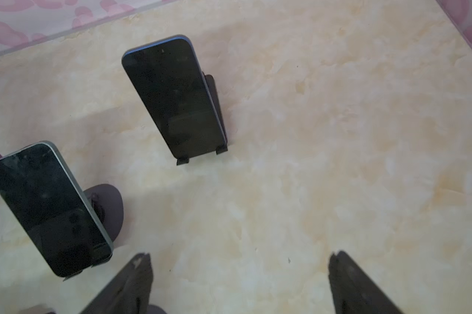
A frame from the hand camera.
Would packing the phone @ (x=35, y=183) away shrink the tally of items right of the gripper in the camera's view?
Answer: no
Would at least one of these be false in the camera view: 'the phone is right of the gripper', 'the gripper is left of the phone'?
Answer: yes
